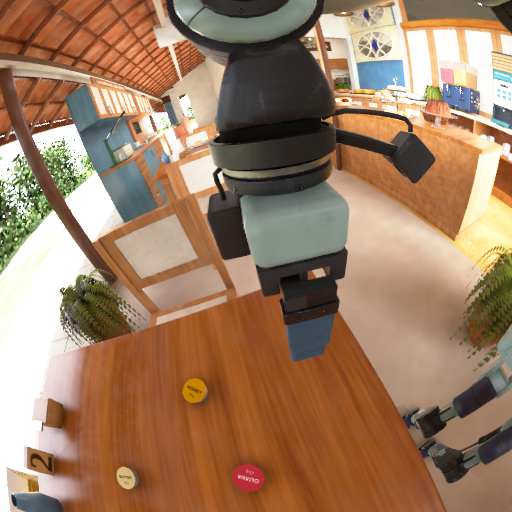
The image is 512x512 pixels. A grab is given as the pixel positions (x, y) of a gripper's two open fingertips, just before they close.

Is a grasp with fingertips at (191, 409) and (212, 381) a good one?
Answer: Yes

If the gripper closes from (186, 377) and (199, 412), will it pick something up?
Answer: Yes

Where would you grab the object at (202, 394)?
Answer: [[189, 407], [205, 376]]

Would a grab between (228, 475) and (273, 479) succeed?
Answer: Yes

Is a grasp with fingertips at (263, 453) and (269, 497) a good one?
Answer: No

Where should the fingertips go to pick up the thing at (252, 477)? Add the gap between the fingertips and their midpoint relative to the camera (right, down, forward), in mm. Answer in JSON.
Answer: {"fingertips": [[238, 460], [263, 493]], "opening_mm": 66, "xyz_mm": [-8, 314, 198]}

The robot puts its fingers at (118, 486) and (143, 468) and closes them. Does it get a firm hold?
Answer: Yes

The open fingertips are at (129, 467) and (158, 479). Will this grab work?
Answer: No

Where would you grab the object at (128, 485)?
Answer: [[127, 462], [134, 493]]

